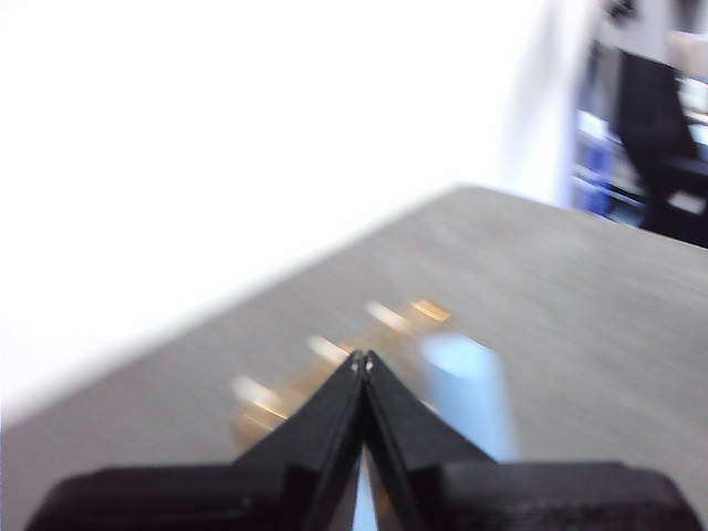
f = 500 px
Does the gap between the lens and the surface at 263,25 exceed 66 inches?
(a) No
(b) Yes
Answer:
(a)
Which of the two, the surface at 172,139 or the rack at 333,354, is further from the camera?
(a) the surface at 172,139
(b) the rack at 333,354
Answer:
(a)
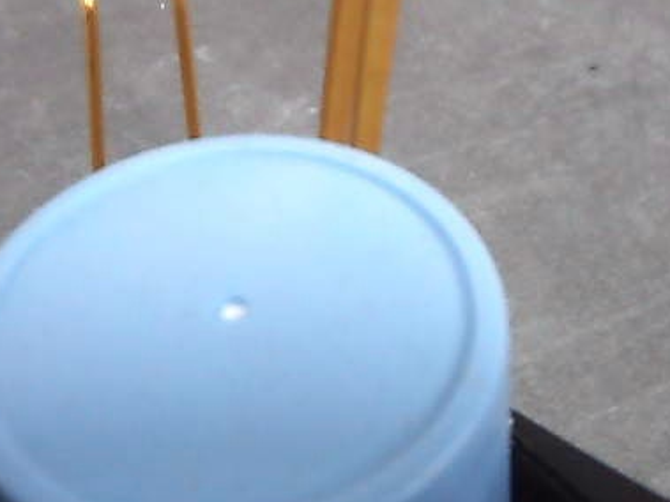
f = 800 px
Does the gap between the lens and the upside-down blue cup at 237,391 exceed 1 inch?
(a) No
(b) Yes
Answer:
(b)
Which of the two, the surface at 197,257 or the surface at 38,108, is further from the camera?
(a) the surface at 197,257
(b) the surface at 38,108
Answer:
(b)
